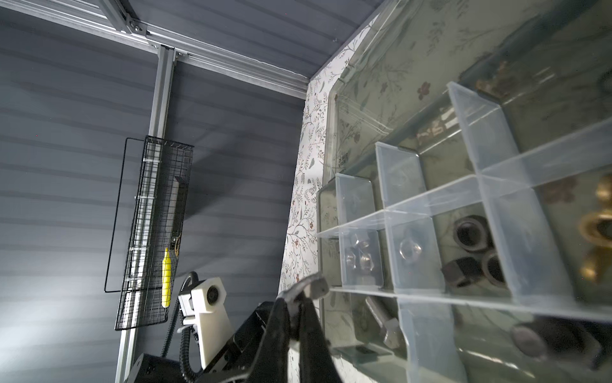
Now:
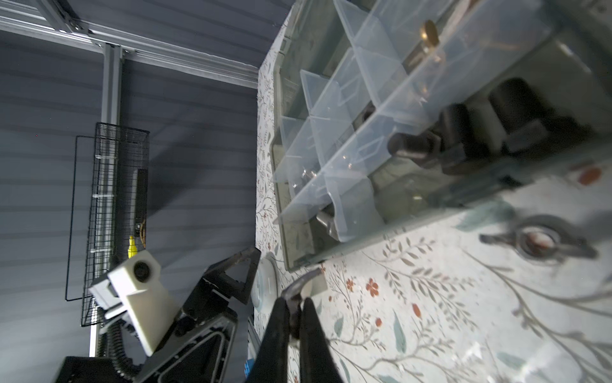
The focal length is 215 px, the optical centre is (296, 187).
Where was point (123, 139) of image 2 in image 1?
[168, 142]
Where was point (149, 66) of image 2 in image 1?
[199, 69]
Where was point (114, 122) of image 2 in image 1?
[161, 124]
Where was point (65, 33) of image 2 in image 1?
[125, 33]
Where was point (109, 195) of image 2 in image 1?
[150, 197]
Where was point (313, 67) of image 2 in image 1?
[391, 139]
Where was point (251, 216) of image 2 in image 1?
[279, 231]
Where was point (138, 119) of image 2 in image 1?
[183, 123]
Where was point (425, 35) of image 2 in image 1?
[605, 194]
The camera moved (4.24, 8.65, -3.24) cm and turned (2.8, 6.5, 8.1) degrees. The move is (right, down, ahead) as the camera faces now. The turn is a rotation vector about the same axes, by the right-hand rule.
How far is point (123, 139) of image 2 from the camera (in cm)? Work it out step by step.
Match in image 1: (168, 142)
Lens distortion: small
With the camera's turn undone = (168, 142) rotated by (-2.8, -6.5, -8.1) degrees = (129, 171)
Shift in y = 171 - 139 = 32 px
Pixels from centre = 171 - 187 = -16 px
Depth = (focal length × move down - pixels from centre × move ahead) / shift = (215 × 8.65 - (-16) × (-3.24)) / 32 = (1859.75 - 51.84) / 32 = 1807.91 / 32 = 56.5 cm
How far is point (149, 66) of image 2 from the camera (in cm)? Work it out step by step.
Match in image 1: (199, 69)
Lens distortion: small, but non-square pixels can throw off triangulation
Estimated depth ≈ 60.2 cm
